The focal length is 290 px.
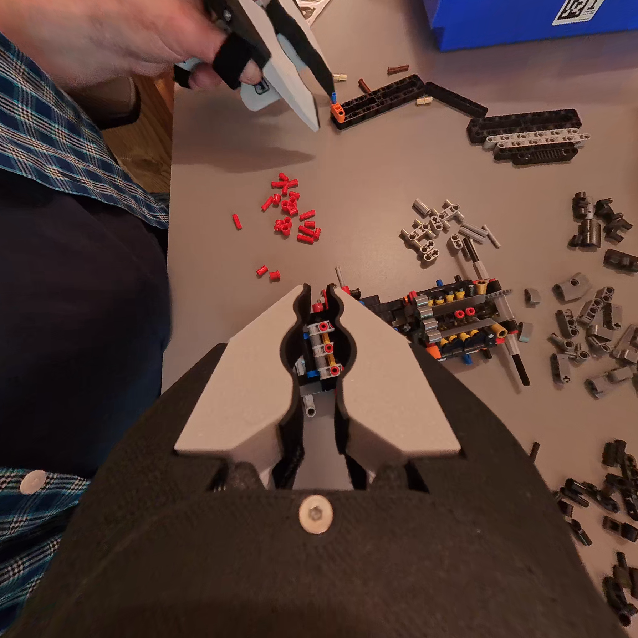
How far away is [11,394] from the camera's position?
5.98 inches

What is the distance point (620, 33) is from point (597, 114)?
0.13 m

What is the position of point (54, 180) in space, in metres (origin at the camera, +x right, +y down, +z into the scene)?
(-0.176, -0.092, 0.190)

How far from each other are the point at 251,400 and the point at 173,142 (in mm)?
341

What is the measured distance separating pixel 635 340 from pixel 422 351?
0.24 m

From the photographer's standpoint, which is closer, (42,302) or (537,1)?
(42,302)

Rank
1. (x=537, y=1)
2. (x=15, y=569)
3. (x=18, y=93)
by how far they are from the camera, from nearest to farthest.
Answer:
(x=15, y=569) < (x=18, y=93) < (x=537, y=1)

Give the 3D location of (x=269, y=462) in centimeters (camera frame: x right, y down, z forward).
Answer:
(-1.2, 3.6, 7.2)

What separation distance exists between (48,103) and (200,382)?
274 millimetres

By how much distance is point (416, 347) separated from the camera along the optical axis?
94 mm

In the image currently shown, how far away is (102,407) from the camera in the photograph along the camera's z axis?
195 mm

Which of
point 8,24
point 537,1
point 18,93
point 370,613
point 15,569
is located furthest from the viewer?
point 537,1

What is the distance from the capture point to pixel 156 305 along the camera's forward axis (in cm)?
24.0

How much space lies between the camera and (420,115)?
0.985 ft

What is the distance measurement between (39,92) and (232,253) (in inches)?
6.65

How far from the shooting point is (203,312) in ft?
0.82

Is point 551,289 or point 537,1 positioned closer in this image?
point 551,289

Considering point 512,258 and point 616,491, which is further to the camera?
point 512,258

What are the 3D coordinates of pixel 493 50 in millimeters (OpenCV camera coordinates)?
(196, -302, 319)

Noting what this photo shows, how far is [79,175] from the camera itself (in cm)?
21.6

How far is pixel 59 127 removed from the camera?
0.702 ft

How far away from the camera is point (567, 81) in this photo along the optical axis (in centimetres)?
30.2

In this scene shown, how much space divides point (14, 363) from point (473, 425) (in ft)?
0.71
